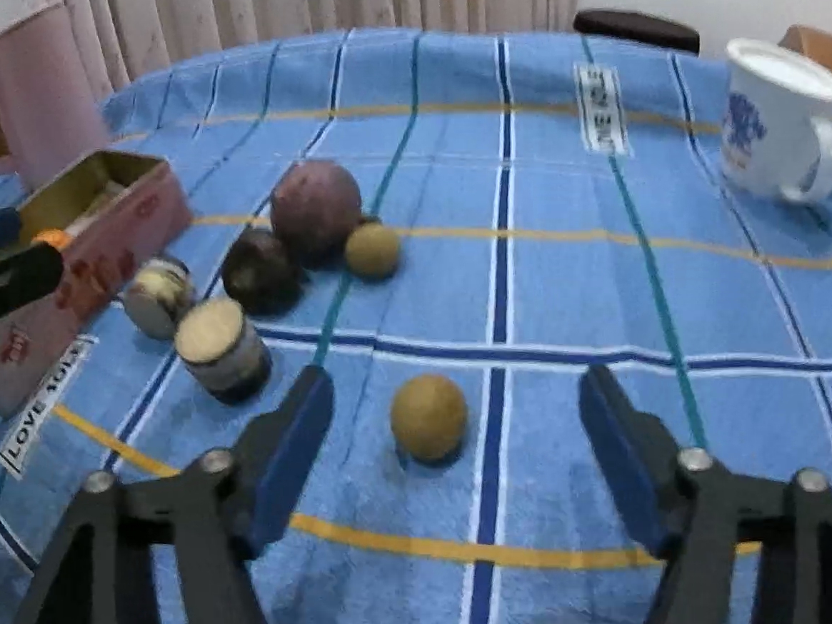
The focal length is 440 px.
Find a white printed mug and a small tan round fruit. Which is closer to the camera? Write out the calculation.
White printed mug: pixel (780, 141), depth ≈ 22.2 cm
Small tan round fruit: pixel (428, 409), depth ≈ 13.5 cm
Comparison: 13.5 < 22.2
Closer to the camera: small tan round fruit
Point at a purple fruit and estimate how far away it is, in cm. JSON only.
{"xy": [316, 200], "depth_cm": 19.7}
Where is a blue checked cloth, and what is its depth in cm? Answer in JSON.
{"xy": [555, 238], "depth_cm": 22.4}
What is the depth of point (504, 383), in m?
0.16
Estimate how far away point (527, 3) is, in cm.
185.8
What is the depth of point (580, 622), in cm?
9.0
